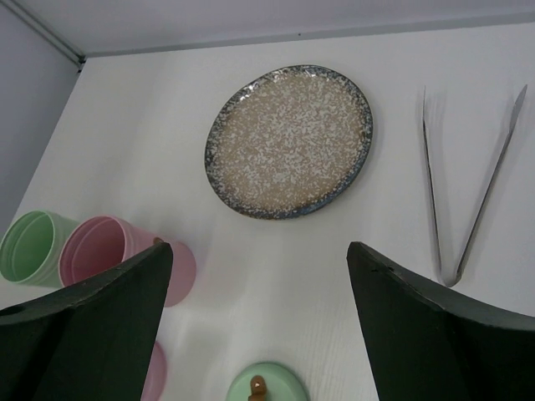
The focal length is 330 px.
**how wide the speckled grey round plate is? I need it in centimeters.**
approx. 27.4cm

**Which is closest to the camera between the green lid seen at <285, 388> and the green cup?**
the green lid

